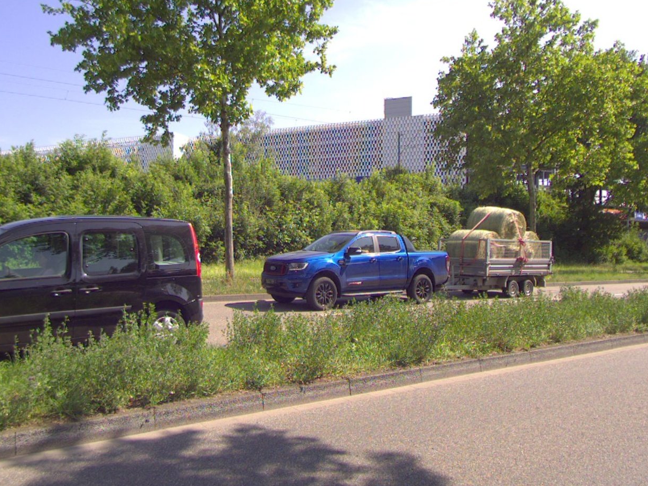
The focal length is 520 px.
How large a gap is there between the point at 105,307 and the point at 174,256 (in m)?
2.06

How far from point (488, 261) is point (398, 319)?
10286 millimetres

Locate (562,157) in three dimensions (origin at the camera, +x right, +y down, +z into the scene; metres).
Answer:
(10.59, -3.69, 24.60)

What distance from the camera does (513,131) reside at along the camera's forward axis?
68.6ft

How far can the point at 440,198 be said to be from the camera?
4117cm

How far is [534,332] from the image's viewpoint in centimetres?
745

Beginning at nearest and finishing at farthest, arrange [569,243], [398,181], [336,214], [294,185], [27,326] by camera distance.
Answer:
[27,326], [336,214], [294,185], [398,181], [569,243]

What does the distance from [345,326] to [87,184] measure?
23.4 m

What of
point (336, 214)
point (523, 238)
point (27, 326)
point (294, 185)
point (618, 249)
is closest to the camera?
point (27, 326)

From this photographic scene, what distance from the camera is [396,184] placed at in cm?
4190

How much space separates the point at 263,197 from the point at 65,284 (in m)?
27.1

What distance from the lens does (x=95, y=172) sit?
27.4 meters

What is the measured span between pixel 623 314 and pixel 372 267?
539 cm

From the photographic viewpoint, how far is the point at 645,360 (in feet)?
23.9

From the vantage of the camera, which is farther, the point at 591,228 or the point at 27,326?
the point at 591,228

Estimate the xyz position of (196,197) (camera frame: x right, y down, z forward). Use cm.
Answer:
(-743, -256, 2952)

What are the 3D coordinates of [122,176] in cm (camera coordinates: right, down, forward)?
(-1201, -381, 2984)

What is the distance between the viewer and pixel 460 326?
705 cm

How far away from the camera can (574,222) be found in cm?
4671

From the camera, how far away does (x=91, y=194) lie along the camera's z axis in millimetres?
23082

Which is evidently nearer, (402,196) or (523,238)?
(523,238)

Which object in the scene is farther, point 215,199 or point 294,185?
point 294,185

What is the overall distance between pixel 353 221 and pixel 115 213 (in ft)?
46.5
